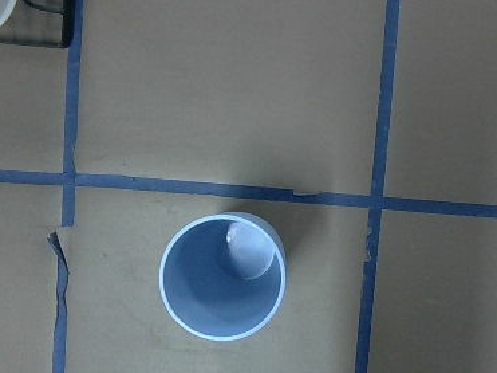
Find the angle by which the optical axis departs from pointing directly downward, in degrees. 8 deg
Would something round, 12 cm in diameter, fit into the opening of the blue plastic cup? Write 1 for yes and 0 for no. 0
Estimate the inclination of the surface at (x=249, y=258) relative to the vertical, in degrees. 88 deg
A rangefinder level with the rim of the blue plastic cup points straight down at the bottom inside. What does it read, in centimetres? 10 cm
